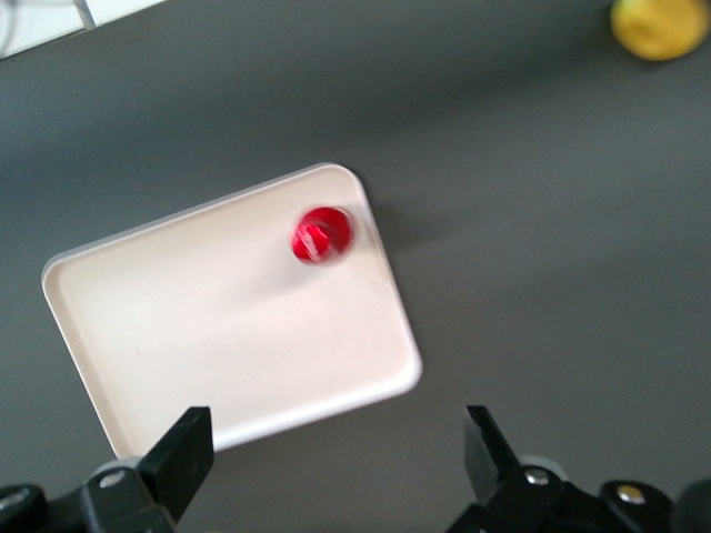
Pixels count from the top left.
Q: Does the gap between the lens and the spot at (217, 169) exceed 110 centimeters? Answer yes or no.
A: No.
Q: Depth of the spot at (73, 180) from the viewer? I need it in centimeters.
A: 47.6 centimeters.
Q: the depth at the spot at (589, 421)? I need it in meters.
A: 0.492 meters.
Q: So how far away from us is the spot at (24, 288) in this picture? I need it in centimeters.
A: 49.0 centimeters.
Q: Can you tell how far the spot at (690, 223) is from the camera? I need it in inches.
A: 18.5 inches.
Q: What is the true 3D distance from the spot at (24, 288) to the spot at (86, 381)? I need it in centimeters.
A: 12.8 centimeters.
